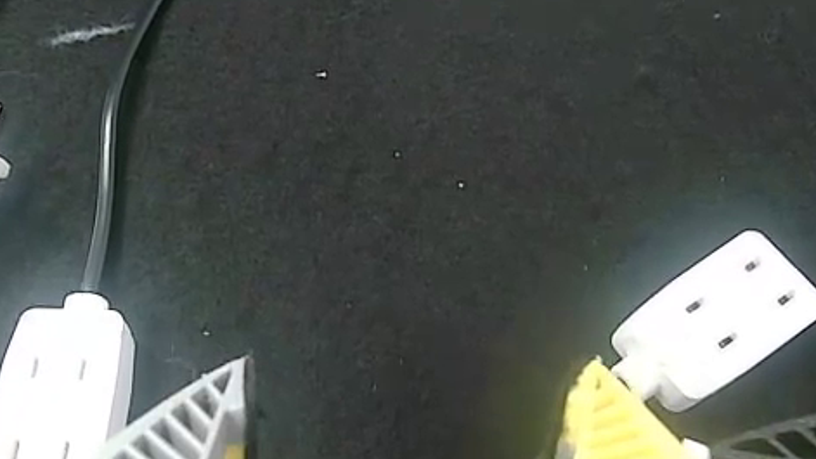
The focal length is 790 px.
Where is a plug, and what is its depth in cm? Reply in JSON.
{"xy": [742, 303], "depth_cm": 21.0}
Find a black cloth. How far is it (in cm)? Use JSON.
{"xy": [449, 108], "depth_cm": 26.9}
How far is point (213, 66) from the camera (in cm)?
27.7
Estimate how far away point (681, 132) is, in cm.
26.6
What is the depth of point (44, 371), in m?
0.20
